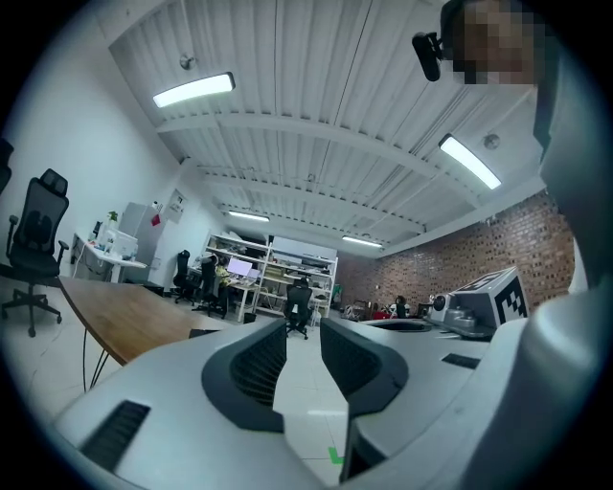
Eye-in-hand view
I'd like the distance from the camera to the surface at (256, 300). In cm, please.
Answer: 332.9 cm.
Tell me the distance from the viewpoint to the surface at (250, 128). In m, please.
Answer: 1.637 m.
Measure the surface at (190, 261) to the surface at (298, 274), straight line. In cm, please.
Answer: 282.0 cm.
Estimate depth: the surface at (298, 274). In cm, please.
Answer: 390.7 cm.
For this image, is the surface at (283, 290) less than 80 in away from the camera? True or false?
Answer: False.
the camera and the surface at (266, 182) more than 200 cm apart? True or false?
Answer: True.
